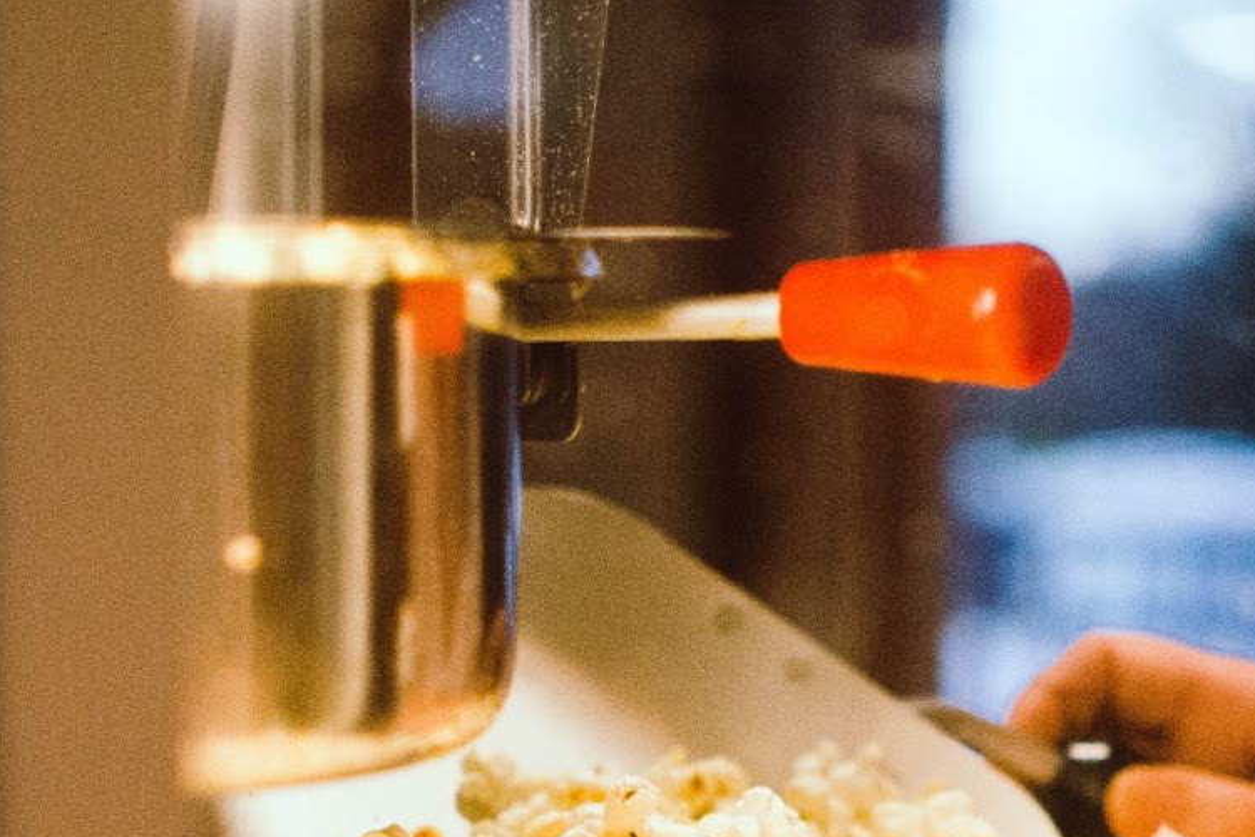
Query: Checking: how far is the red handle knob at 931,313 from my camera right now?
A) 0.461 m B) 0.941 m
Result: B
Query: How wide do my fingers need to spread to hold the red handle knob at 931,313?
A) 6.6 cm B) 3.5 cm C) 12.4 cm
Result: B
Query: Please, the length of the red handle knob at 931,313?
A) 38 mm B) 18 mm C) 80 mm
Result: C
